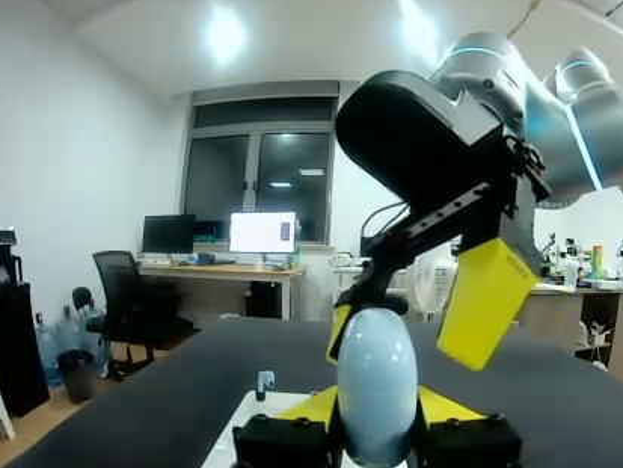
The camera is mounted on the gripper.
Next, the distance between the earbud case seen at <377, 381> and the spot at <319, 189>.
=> 279.7cm
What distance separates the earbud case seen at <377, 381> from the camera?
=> 8.4cm
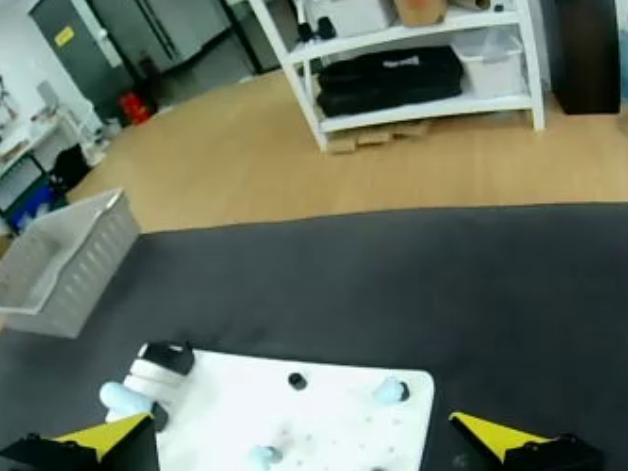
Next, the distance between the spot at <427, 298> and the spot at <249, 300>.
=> 17.5cm
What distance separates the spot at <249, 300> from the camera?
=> 39.1cm
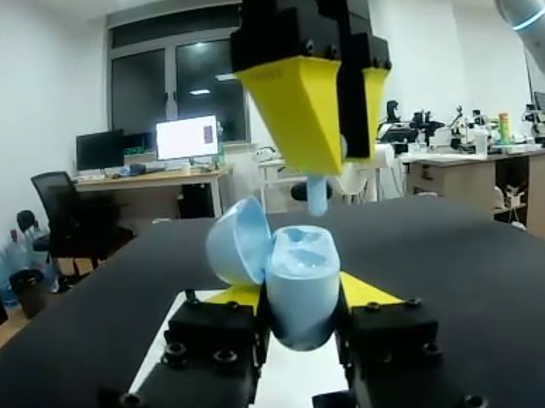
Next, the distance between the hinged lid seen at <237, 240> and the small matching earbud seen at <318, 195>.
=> 3.3cm
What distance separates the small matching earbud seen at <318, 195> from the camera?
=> 10.8cm
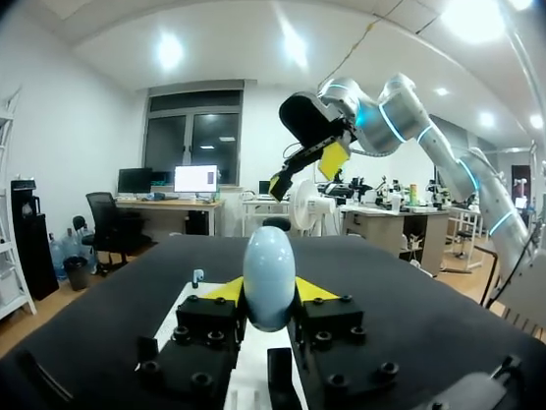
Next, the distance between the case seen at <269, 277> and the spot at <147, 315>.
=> 24.3cm
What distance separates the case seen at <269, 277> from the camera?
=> 9.0cm
